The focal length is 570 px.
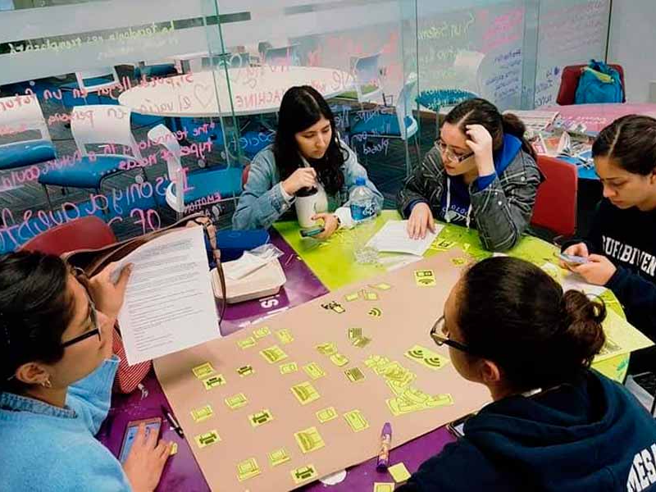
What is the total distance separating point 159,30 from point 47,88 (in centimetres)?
59

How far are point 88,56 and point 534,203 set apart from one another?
1991 mm

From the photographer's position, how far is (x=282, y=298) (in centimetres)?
163

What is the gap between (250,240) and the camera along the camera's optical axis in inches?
73.7

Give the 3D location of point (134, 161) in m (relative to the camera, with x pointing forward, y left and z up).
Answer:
(2.89, 1.00, 0.43)

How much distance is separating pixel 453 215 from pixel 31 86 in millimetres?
1864

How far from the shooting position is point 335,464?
1.04m

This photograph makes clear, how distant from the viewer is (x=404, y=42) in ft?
12.7

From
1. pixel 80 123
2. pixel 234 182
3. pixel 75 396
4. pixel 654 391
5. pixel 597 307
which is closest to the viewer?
pixel 597 307

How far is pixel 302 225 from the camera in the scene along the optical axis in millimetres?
2059

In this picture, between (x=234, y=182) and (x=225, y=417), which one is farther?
(x=234, y=182)

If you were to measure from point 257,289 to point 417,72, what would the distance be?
2865 millimetres

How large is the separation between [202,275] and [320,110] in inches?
43.1

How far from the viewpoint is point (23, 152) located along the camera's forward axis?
8.28 feet

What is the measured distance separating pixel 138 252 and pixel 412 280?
2.59 feet

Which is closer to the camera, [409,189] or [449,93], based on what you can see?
[409,189]

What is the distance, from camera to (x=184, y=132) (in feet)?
9.85

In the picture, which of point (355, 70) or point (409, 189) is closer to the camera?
point (409, 189)

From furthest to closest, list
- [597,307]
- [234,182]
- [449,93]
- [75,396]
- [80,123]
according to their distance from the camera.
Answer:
[449,93] > [234,182] > [80,123] > [75,396] > [597,307]

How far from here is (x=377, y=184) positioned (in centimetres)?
434

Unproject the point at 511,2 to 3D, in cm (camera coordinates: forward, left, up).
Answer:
(434, -139, 185)

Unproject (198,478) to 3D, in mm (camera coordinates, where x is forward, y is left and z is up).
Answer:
(1045, 240, -432)

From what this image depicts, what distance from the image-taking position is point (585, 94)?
3844 mm
